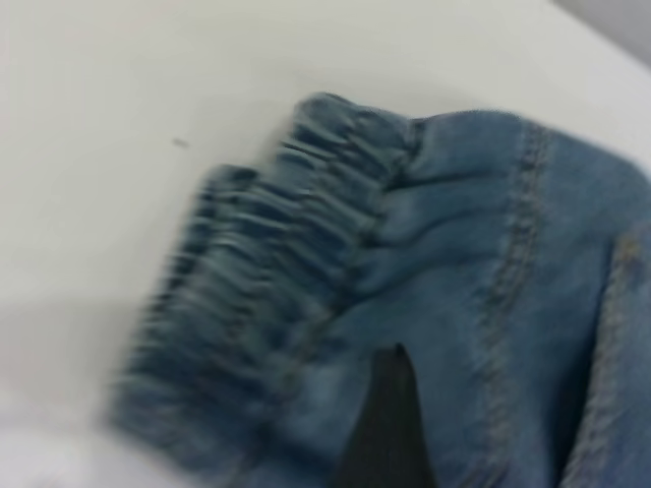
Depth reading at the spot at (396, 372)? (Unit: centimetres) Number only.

11.7

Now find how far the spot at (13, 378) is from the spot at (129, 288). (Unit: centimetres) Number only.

6.1

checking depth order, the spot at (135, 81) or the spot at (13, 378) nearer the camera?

spot at (13, 378)

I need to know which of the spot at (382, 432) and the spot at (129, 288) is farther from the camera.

spot at (129, 288)

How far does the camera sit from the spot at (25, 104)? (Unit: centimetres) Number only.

30.1

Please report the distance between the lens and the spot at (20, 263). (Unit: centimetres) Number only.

27.9

